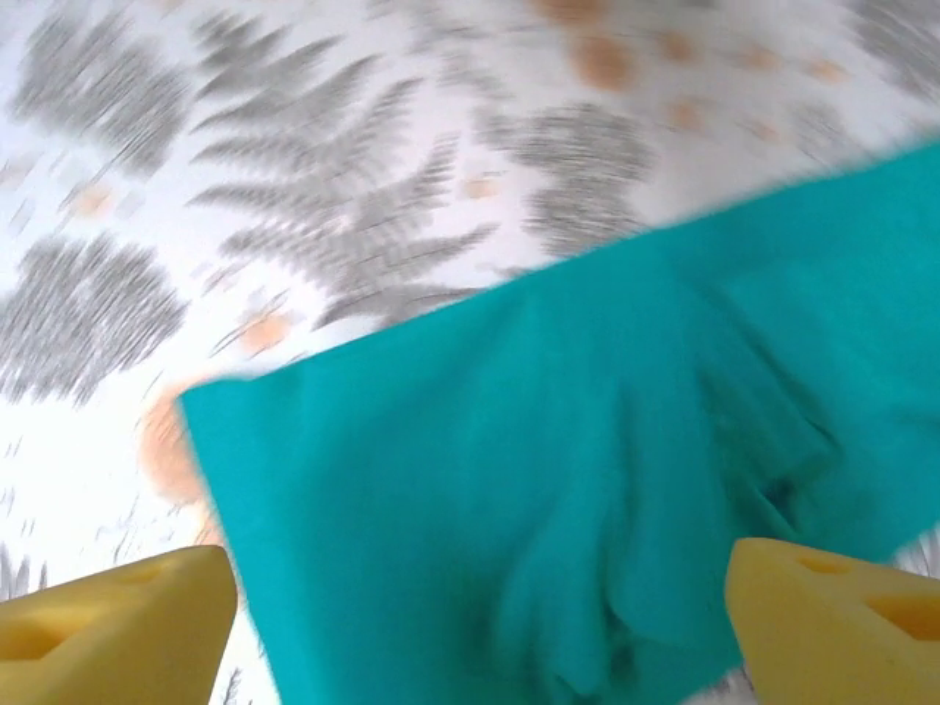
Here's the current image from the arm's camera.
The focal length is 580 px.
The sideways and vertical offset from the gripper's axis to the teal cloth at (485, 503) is 0.003 m to the right and 0.056 m down.
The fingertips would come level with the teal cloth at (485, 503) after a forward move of 0.083 m.
